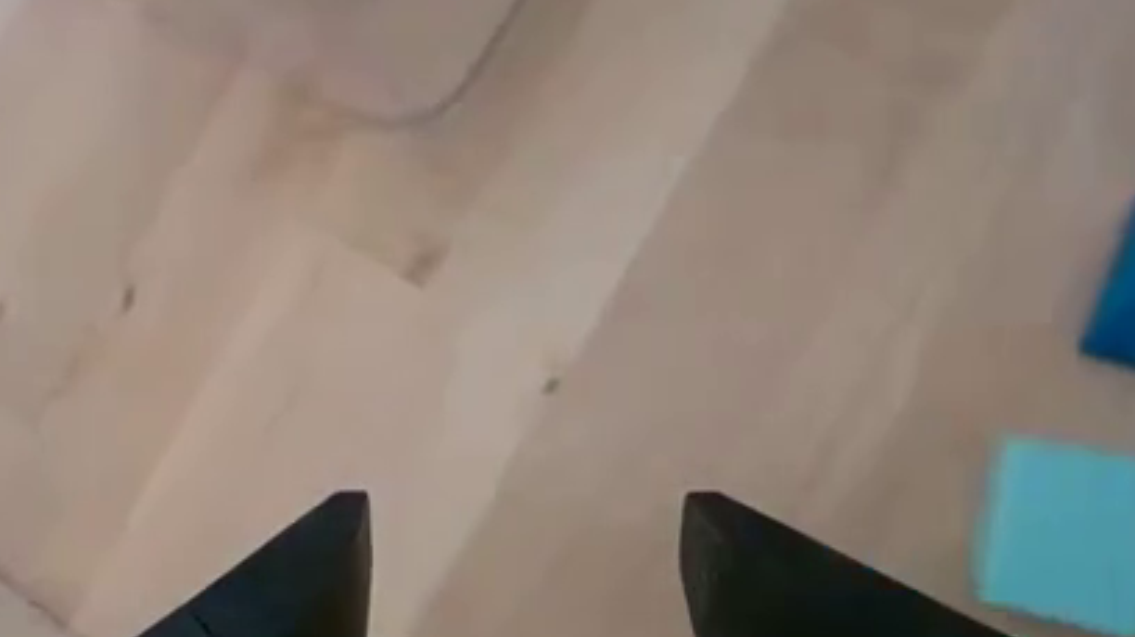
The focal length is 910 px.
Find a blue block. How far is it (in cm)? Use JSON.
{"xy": [1075, 499], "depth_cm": 18.6}
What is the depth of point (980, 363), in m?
0.208
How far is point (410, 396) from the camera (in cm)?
25.1
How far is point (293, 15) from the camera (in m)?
0.277
